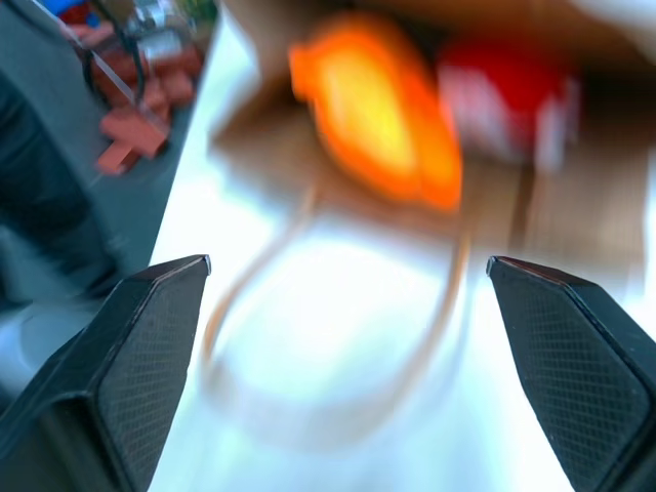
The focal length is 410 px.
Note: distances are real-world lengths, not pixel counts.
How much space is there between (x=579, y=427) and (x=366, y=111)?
5.33 inches

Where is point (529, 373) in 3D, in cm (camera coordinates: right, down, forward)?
(4.3, 2.6, 8.3)

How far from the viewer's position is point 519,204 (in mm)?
181

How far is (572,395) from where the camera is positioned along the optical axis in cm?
6.9

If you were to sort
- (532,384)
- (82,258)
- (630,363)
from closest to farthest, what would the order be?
1. (630,363)
2. (532,384)
3. (82,258)

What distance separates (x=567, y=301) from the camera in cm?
7.1

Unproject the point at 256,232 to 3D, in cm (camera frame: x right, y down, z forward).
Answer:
(-3.3, -0.7, 20.2)

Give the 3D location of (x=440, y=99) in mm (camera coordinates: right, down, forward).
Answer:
(54, -67, 185)

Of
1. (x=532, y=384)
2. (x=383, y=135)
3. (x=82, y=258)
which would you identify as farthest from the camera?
(x=82, y=258)

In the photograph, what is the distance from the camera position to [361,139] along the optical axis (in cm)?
17.0

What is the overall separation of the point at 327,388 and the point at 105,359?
0.117 metres

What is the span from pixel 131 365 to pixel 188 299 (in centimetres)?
2.7

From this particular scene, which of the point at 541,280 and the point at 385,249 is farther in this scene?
the point at 385,249

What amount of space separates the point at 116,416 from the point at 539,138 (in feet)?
0.622

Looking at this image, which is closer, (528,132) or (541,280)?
(541,280)

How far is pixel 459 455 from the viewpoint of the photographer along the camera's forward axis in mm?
133

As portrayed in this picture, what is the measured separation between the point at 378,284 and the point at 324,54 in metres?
0.103

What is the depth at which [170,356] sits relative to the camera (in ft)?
0.254

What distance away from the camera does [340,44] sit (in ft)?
0.566

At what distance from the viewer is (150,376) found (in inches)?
2.67

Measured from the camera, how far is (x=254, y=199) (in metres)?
0.211

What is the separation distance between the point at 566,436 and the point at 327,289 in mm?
123
